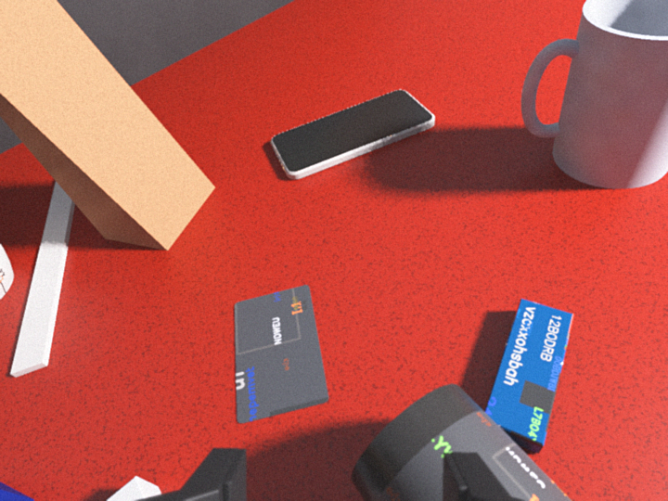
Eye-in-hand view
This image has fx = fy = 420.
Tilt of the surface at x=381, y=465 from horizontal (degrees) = 38
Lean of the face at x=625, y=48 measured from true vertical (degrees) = 1
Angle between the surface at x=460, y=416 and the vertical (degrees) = 59
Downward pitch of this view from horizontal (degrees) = 48
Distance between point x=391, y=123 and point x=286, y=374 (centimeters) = 25.1
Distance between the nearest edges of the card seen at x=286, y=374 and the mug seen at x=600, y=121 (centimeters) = 20.2
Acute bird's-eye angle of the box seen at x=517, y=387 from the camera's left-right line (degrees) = 61
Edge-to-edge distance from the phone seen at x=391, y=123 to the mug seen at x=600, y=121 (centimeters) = 8.8
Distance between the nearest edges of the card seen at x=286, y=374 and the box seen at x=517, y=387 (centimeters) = 8.2
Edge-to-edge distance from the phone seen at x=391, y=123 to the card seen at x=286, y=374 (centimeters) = 11.8
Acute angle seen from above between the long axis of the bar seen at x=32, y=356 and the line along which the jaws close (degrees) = 71
